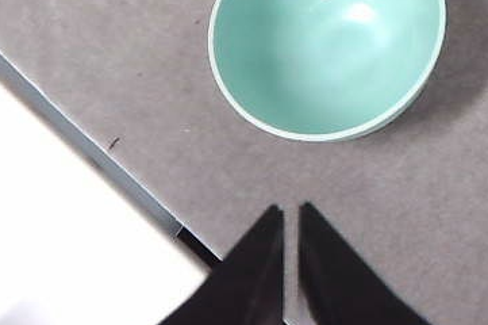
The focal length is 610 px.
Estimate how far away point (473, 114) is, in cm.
32.1
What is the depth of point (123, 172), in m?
0.373
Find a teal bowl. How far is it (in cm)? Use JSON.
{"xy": [327, 26], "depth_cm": 35.9}
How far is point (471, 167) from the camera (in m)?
0.313
